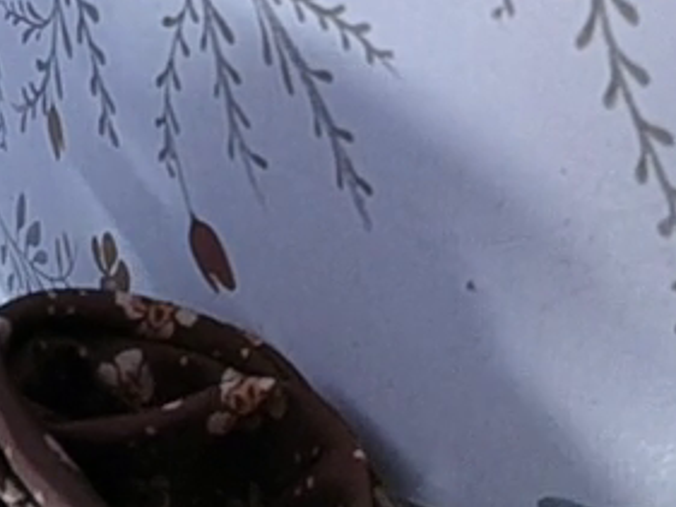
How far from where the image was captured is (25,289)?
19.5 cm

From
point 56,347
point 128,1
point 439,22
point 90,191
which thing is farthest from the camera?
point 90,191

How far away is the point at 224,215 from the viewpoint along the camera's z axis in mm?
109

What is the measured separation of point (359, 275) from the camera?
9.0 cm

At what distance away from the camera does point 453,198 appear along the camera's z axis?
75 millimetres

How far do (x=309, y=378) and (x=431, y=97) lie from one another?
4.3 cm

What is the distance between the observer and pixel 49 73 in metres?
0.147

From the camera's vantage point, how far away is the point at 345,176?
87mm

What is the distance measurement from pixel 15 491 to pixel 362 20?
0.059 meters

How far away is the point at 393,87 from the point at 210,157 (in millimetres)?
38

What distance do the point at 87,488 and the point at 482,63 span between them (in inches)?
2.10

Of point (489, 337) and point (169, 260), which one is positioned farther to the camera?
point (169, 260)

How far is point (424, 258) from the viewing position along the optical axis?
0.264 ft

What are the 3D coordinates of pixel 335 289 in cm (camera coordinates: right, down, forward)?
(0.0, 0.4, 9.4)

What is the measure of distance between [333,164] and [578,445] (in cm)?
3.9

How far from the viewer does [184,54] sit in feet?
0.350

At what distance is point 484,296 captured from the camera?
7.5cm

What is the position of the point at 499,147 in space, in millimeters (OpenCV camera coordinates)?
(14, -9, 70)

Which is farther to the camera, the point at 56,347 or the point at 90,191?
the point at 90,191

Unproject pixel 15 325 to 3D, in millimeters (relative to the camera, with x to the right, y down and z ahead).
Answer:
(-37, 9, 89)

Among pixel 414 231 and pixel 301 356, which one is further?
pixel 301 356

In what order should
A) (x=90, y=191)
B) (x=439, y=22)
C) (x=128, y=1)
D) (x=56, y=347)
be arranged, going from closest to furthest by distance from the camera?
(x=439, y=22), (x=56, y=347), (x=128, y=1), (x=90, y=191)
